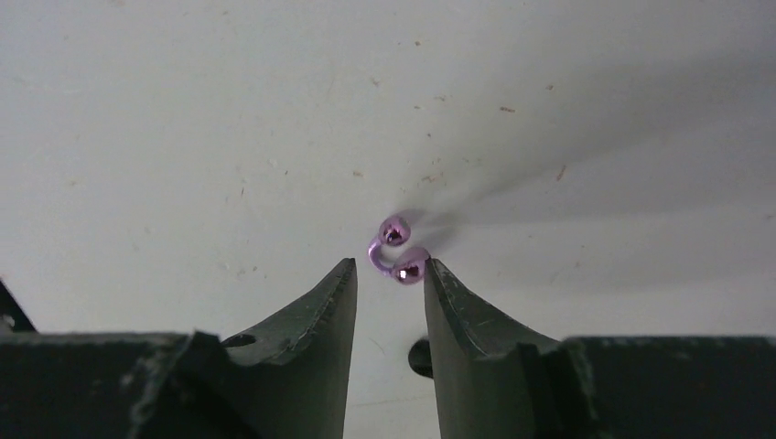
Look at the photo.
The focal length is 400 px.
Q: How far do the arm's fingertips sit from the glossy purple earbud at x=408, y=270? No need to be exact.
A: 0.03 m
